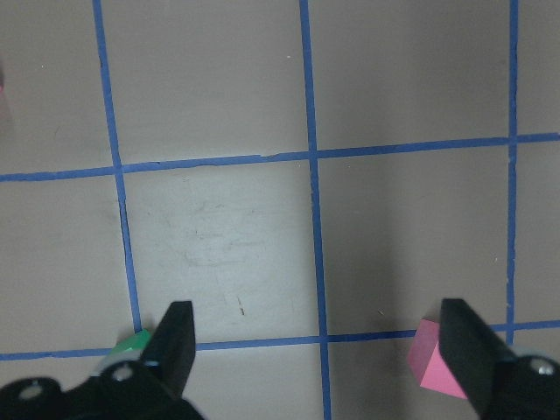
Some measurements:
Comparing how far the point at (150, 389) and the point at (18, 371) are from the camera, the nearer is the point at (150, 389).
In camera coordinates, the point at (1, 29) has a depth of 47.6 cm.
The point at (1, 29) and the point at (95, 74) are 12.1 cm apart.
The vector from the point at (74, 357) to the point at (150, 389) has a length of 53.2 cm.
